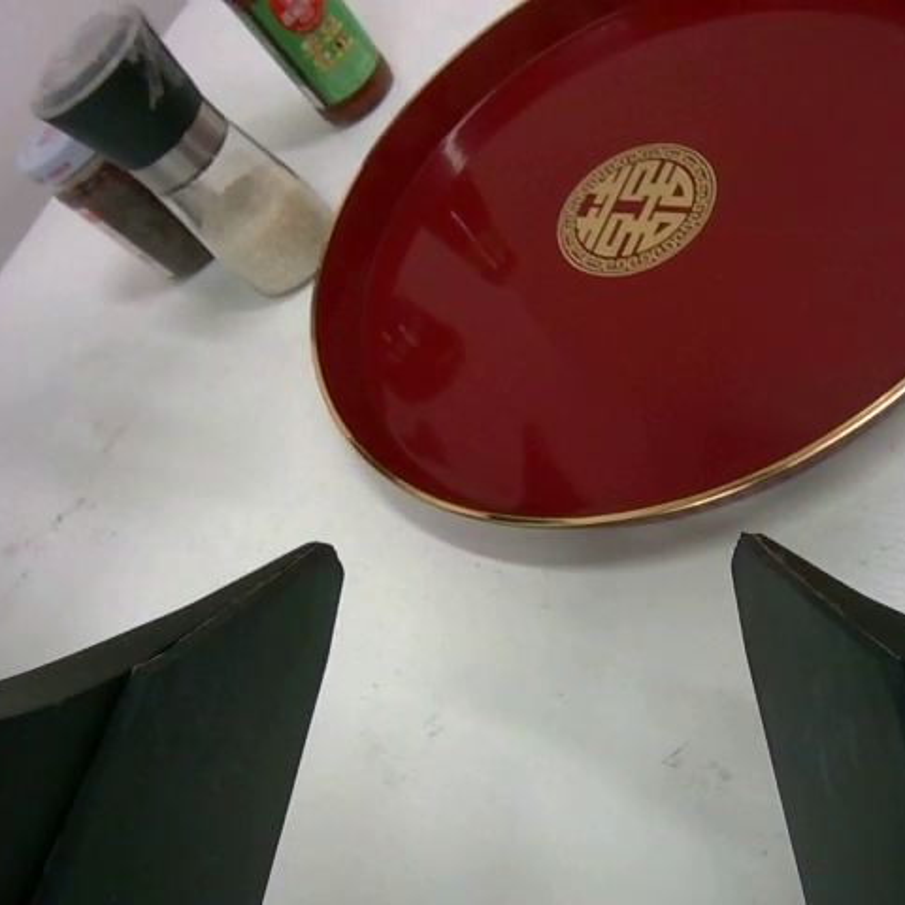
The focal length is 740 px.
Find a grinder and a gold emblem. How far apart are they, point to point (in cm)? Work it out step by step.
Grinder: pixel (180, 142), depth ≈ 32.6 cm
Gold emblem: pixel (636, 208), depth ≈ 31.1 cm
Gap in the image plane ≈ 20.4 cm
Depth gap = 32.6 − 31.1 = 1.5 cm
Distance = √(gap in the image plane² + depth gap²) = √(20.4² + 1.5²) = 20.5 cm
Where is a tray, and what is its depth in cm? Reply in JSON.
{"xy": [519, 359], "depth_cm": 30.3}
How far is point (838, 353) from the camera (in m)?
0.24
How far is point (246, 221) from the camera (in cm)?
36.4
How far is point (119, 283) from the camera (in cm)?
49.4
